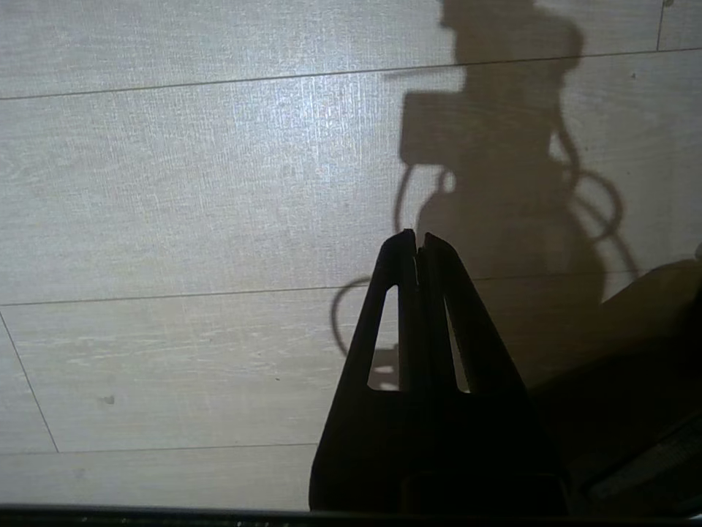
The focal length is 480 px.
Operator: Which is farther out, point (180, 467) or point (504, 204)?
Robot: point (180, 467)
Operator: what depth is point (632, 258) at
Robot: 44.2 centimeters
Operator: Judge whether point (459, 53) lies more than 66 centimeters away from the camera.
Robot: nope
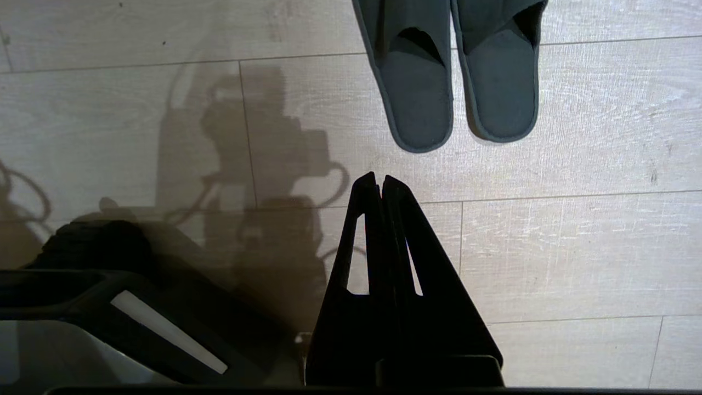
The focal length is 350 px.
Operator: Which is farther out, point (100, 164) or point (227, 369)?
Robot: point (100, 164)
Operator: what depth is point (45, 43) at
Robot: 43.0 centimeters
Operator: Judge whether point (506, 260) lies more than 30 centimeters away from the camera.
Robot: yep
